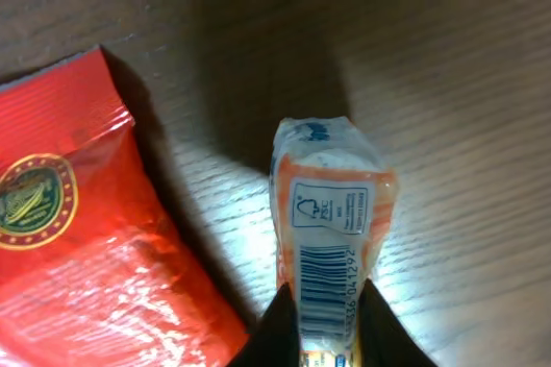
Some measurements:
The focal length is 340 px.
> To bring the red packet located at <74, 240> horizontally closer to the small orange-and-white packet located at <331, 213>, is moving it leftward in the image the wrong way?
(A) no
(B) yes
(B)
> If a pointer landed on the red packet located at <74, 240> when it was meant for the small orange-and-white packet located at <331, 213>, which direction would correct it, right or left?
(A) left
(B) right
(B)
